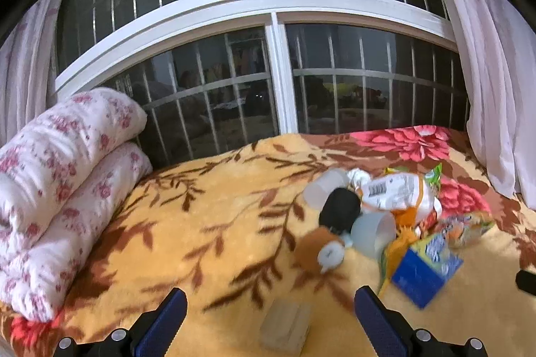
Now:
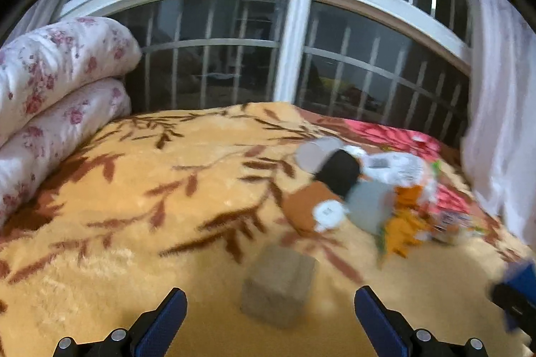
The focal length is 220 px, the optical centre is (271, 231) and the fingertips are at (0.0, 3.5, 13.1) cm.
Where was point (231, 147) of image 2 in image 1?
[248, 198]
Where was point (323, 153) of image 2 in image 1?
[325, 195]
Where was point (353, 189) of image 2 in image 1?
[356, 221]
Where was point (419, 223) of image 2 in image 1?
[419, 240]
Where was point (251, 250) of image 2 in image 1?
[270, 296]
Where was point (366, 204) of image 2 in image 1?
[367, 235]
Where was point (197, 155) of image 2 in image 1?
[220, 212]
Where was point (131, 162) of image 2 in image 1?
[165, 230]
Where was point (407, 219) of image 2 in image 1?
[406, 240]
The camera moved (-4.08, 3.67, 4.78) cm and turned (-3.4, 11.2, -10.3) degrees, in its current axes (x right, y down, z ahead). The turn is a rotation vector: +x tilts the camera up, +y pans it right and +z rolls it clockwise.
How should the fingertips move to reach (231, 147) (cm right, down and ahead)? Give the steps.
Same point in image 1: (248, 198)
Lens distortion: too large to triangulate
Depth by eye ≈ 33.0 cm
Right of the camera ≈ -6.4 cm
Down from the camera ≈ -13.4 cm
From the fingertips = (right, down, depth) − fingertips = (-6.4, -13.4, 33.0) − (0.0, 3.5, 13.1) = (-6.4, -16.9, 19.9) cm
Is that point where the fingertips would close? no
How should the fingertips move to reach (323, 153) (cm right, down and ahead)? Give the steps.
Same point in image 1: (325, 195)
Lens distortion: small
With the camera's turn undone = (325, 195) rotated by (3.4, -11.2, 10.3) degrees = (288, 189)
Shift in y = 189 − 153 = 36 px
Pixels from centre = 189 − 231 = -42 px
Depth = (focal length × move down − pixels from centre × move ahead) / shift = (220 × 3.67 − (-42) × 4.78) / 36 = (807.4 − (-200.76)) / 36 = 1008.16 / 36 = 28.0 cm
Right of the camera ≈ 7.1 cm
Down from the camera ≈ -10.6 cm
From the fingertips = (right, down, depth) − fingertips = (7.1, -10.6, 28.0) − (0.0, 3.5, 13.1) = (7.1, -14.1, 14.9) cm
Is that point where the fingertips would close? no
